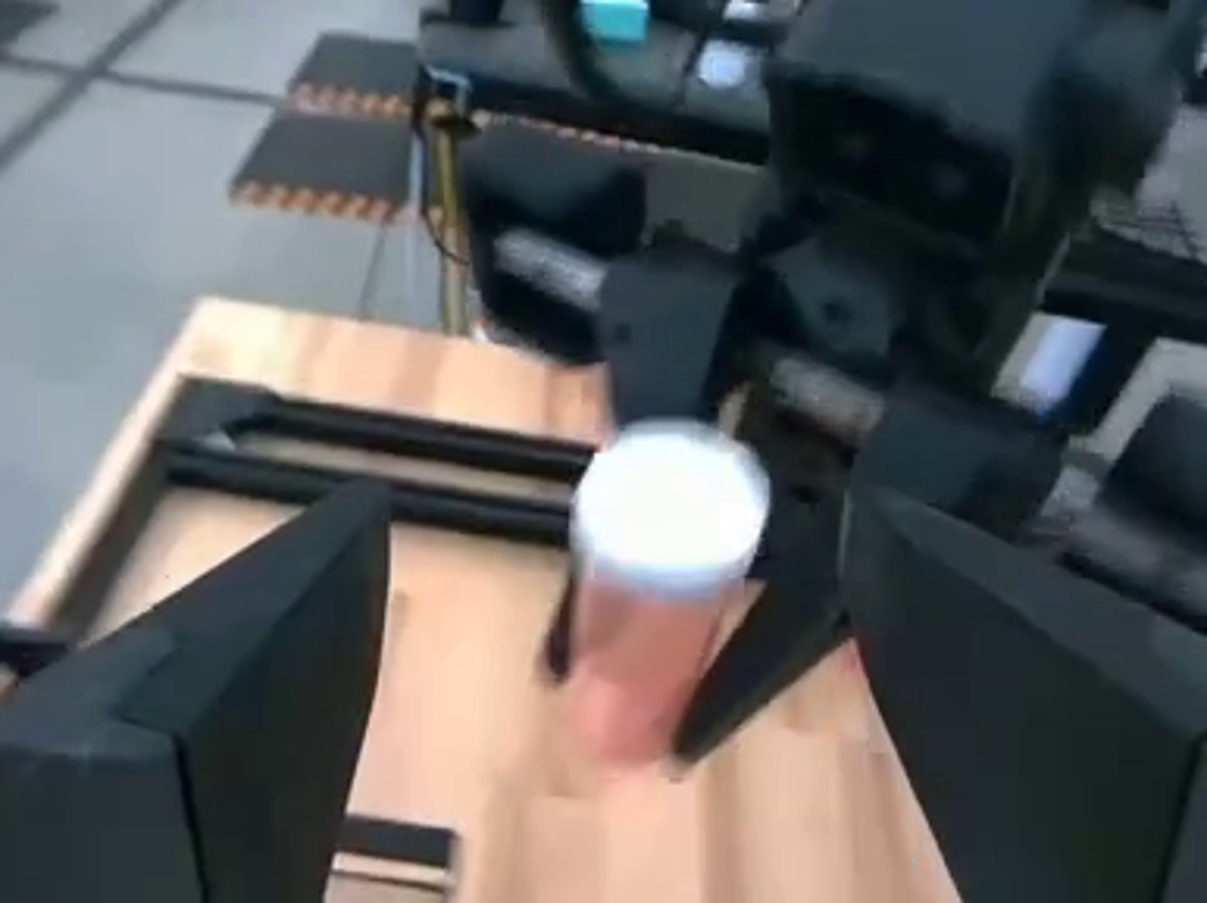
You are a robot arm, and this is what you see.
depth from camera for the white cap at (x=676, y=482)
Use cm. A rough figure will do.
=> Approx. 14 centimetres.
Let me know whether the white cap at (x=676, y=482) exceeds 4 centimetres in width. True or false?
=> False.
